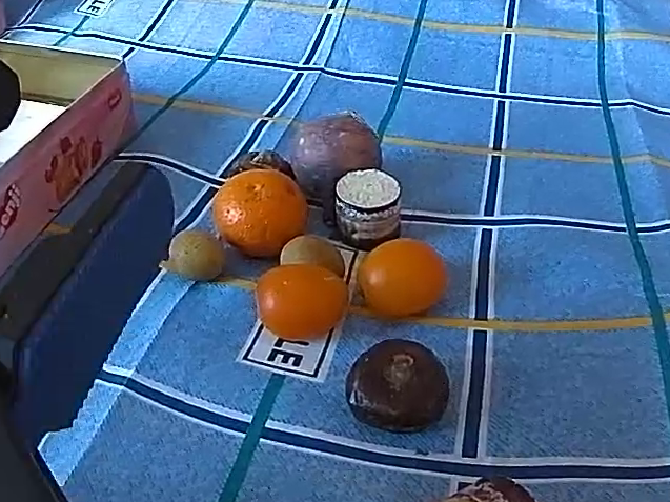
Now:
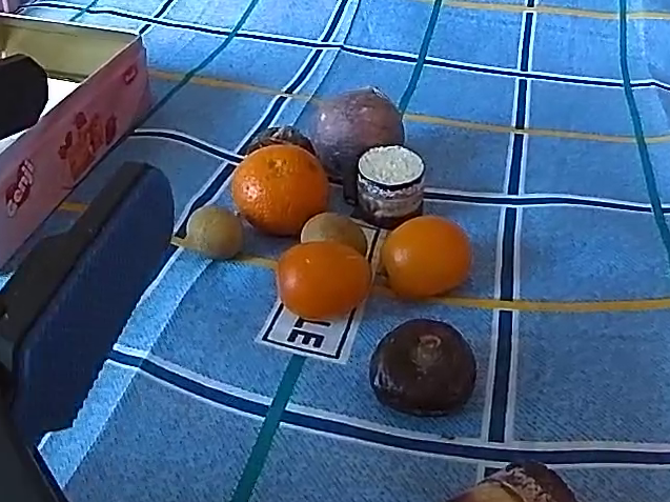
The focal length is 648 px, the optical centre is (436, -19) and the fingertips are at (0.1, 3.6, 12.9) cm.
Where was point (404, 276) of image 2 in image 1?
[380, 296]
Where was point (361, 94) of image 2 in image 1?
[339, 118]
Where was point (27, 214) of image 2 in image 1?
[15, 236]
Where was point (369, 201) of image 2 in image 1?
[347, 223]
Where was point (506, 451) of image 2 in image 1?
[478, 466]
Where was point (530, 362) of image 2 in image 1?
[503, 380]
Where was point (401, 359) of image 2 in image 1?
[375, 377]
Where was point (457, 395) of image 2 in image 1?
[429, 412]
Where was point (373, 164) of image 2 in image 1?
[351, 188]
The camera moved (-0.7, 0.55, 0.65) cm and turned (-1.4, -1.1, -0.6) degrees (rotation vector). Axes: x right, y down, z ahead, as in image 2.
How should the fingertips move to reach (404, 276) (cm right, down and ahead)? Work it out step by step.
Match in image 1: (380, 296)
Lens distortion: too large to triangulate
Estimated depth ≈ 25.0 cm
Right of the camera ≈ -1.3 cm
Down from the camera ≈ 12.3 cm
Offset = (right, down, depth) - fingertips = (-1.3, 12.3, 25.0) - (0.1, 3.6, 12.9) = (-1.4, 8.7, 12.1) cm
Between the fingers? no
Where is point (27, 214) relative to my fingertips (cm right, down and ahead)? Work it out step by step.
Match in image 1: (15, 236)
Lens distortion: too large to triangulate
Estimated depth ≈ 25.3 cm
Right of the camera ≈ -19.8 cm
Down from the camera ≈ 11.2 cm
Offset = (right, down, depth) - fingertips = (-19.8, 11.2, 25.3) - (0.1, 3.6, 12.9) = (-19.9, 7.6, 12.4) cm
Between the fingers? no
